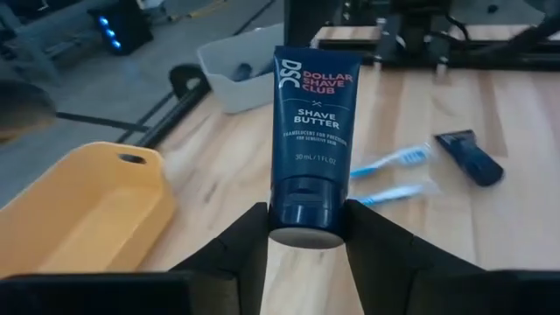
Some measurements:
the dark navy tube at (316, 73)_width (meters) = 0.03
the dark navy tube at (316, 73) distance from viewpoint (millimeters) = 107
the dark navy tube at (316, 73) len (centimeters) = 7
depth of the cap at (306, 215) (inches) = 4
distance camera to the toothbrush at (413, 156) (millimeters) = 356
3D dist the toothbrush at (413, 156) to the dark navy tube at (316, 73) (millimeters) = 293
